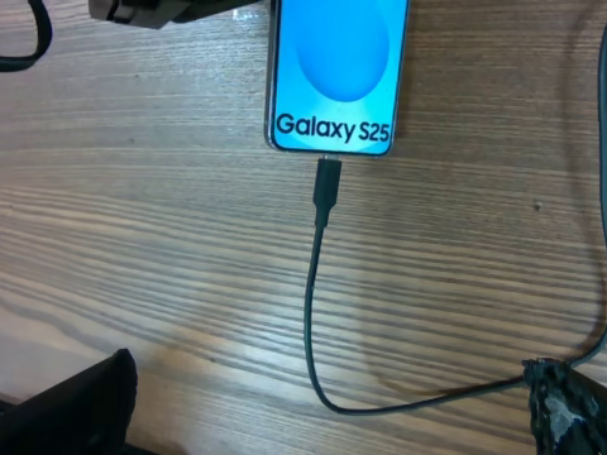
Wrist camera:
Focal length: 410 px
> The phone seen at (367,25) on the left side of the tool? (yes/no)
no
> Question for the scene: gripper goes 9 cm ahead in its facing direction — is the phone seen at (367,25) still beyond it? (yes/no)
yes
